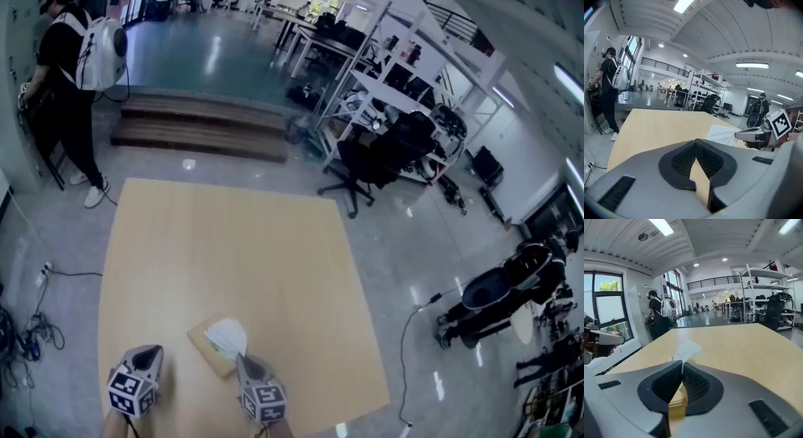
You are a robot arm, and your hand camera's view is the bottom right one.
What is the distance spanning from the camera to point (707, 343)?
44.4 centimetres

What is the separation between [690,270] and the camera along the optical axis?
4.46m

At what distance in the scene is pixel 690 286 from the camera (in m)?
4.82

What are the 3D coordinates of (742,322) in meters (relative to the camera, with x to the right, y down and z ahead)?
(1.660, -0.202, 2.166)

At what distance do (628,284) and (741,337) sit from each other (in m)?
2.70

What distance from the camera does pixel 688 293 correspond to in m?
4.86

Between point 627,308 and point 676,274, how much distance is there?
426.3cm

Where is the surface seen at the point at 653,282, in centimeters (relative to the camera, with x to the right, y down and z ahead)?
(-160.7, -191.9, 236.0)

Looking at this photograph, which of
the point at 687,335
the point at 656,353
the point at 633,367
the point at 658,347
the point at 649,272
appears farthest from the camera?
the point at 649,272

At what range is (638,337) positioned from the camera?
1739 mm

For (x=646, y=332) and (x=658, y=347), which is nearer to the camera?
(x=658, y=347)

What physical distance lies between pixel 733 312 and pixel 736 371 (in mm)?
4200

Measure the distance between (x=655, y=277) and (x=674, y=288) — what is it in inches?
73.11

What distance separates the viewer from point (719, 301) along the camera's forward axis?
15.719 feet

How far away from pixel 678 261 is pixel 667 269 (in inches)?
20.24

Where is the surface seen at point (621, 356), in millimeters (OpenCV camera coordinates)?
(-1779, 732, 1209)

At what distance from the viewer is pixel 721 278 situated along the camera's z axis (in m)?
4.42

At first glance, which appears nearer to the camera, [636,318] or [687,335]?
[687,335]

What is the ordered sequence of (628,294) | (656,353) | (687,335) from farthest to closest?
(628,294) → (687,335) → (656,353)

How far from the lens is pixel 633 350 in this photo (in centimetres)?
159.1

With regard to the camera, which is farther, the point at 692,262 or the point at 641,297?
the point at 692,262

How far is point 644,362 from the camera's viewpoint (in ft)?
1.00

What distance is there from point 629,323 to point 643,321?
2.200 feet
